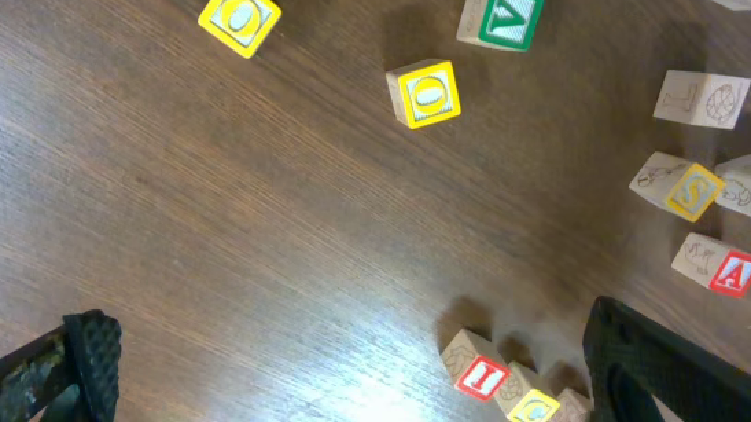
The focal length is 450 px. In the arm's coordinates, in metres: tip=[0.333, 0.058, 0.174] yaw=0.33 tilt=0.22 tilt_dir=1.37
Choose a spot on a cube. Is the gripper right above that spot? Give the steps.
Cube: at (733, 270)
Going straight down, the gripper lands at: (303, 151)
Gap right in the picture ≈ 0.291 m
Gap up in the picture ≈ -0.080 m
Picture right, in the arm's axes = (cos(yaw), sin(yaw)) = (cos(0.33), sin(0.33)) = (0.946, 0.324)
Picture up, in the arm's axes = (-sin(yaw), cos(yaw)) = (-0.324, 0.946)
Move = gap right · picture right + gap up · picture up = 0.291 · (0.946, 0.324) + (-0.080) · (-0.324, 0.946) = (0.301, 0.019) m
Target = tip + move = (0.333, 0.058) + (0.301, 0.019) = (0.634, 0.077) m
Distance to move = √(0.301² + 0.019²) = 0.302 m
Lined up (within 0.02 m)? 0.302 ≥ 0.02, so no
